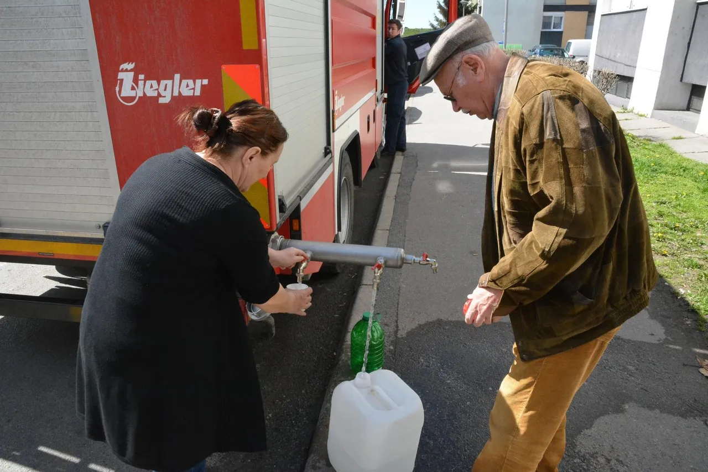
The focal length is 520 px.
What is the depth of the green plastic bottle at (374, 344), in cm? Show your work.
Edge pixels: (368, 311), (368, 372)
Real size ≈ 36.7 cm
Size in the image = 372 - 311 = 61 px
Depth = focal length · real size / size in the image = 520 · 36.7 / 61 = 312.9 cm
